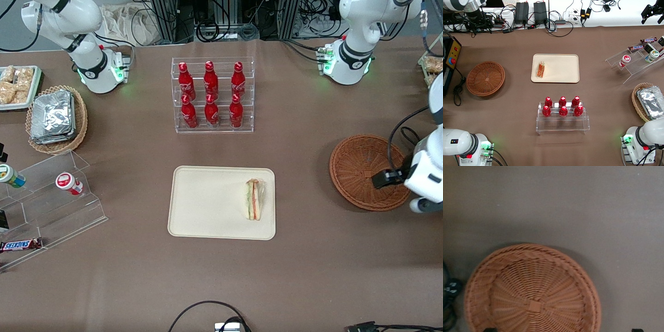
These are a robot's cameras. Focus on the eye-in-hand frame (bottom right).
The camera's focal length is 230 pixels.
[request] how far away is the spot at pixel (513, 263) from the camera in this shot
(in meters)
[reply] ~0.509 meters
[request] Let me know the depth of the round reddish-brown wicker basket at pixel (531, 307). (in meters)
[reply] ~0.518 meters
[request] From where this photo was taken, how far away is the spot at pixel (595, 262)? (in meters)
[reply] ~0.489 meters
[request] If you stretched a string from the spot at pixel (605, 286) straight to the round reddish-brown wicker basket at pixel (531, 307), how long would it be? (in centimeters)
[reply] ~17.3 centimeters
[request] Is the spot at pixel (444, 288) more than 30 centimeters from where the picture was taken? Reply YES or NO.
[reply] YES
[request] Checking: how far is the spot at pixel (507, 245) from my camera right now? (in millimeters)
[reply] ~519 millimeters
